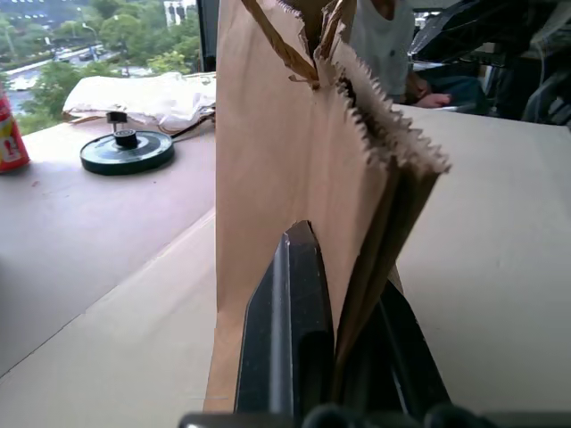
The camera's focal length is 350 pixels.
### Next, the distance between pixel (161, 186) and pixel (118, 337). Measure in millimeters.
210

### Please determine whether pixel (132, 115) is closer to the camera than pixel (108, 342). True or false?
false

### Is it the case that pixel (118, 337) lies farther from the camera than pixel (106, 267)? True or false?
false

### What's the straight distance from pixel (108, 342) over to pixel (161, 129)? Measure in millimeters.
392

### which is nearer, pixel (161, 129) or pixel (106, 377)
pixel (106, 377)

